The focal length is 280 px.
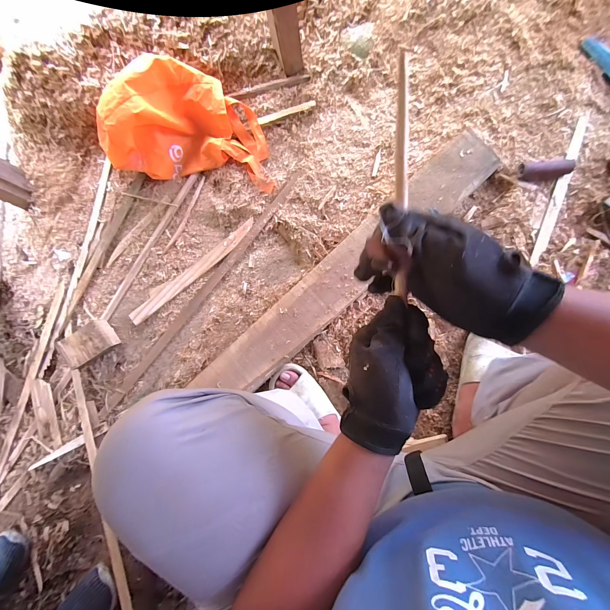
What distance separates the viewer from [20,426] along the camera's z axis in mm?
771

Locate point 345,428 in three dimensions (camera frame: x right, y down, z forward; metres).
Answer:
(0.039, 0.120, 0.267)

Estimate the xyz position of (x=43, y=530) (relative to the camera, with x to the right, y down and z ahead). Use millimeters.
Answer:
(-711, 612, 749)

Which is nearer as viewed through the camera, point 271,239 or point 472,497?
point 472,497

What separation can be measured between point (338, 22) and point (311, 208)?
468 mm

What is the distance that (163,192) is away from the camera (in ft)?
2.62

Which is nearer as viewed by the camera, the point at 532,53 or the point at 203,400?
the point at 203,400

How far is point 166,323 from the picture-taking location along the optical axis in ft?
2.46

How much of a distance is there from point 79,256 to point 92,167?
0.824 ft

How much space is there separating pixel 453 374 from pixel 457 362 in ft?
0.10

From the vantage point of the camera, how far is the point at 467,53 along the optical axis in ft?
2.26

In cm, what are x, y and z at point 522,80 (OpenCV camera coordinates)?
(52.1, -53.8, 66.1)

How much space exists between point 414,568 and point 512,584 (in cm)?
6.3

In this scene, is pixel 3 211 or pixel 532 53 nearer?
pixel 532 53

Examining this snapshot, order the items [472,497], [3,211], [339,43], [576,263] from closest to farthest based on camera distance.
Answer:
[472,497] < [576,263] < [339,43] < [3,211]

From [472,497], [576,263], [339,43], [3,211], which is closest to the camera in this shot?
[472,497]

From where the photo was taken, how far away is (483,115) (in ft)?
2.20

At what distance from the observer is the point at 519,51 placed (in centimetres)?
66.2

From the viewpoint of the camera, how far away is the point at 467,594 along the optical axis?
185mm

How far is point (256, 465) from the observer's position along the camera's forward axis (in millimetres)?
306

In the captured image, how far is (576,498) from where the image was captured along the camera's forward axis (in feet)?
0.97

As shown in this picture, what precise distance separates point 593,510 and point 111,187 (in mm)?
1108

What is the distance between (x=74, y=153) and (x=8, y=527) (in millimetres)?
1071
